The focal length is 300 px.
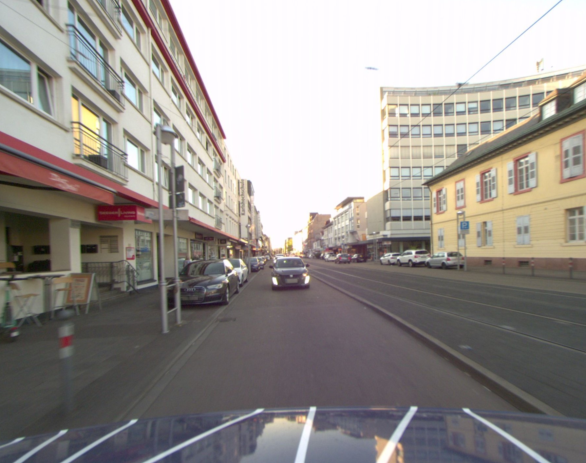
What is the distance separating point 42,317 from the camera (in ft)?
25.6

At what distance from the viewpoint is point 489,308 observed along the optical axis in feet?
24.0

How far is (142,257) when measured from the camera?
14992 mm

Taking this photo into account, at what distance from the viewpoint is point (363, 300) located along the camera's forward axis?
933cm

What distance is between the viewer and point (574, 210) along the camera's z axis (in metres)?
16.4

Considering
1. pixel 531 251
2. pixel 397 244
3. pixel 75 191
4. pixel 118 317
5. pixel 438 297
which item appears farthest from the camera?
pixel 397 244

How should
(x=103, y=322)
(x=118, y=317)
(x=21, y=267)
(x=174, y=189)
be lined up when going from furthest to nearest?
1. (x=21, y=267)
2. (x=118, y=317)
3. (x=103, y=322)
4. (x=174, y=189)

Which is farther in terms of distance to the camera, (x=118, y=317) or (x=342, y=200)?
(x=342, y=200)

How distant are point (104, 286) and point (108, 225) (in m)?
2.30

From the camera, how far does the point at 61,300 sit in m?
8.54

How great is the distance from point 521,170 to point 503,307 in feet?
60.3

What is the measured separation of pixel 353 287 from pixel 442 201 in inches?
880

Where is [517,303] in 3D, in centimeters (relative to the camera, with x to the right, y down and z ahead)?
(629, 201, 773)

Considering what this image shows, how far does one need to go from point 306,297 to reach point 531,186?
59.7 feet

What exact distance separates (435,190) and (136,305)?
30.4 metres

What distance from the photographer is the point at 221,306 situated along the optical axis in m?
8.91

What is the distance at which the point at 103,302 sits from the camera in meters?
10.5

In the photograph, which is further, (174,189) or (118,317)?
(118,317)

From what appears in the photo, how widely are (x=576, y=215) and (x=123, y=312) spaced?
76.8 feet

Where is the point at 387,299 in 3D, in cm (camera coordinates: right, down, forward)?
(319, 226, 953)

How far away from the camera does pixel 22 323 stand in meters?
6.68

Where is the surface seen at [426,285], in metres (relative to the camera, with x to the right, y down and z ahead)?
(6.00, 2.42, 12.72)

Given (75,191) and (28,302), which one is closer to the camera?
(75,191)
